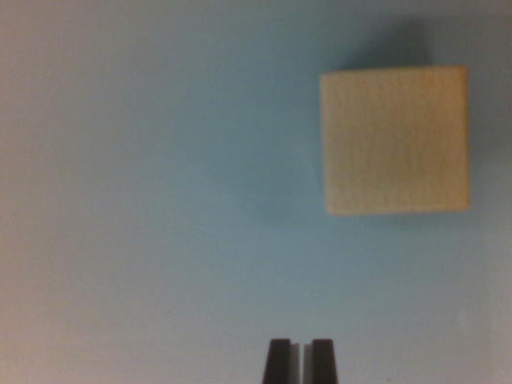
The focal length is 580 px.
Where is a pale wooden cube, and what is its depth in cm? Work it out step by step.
Position in the image: (394, 142)
Endpoints: (323, 143), (468, 137)
Size in pixels = sqrt((468 - 323)^2 + (143 - 137)^2) = 145 px
Actual size: about 4.4 cm
Distance = focal length * actual size / size in pixels = 580 * 4.4 / 145 = 17.6 cm
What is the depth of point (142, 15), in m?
0.218
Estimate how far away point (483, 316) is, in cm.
22.2
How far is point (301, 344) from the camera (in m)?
0.224
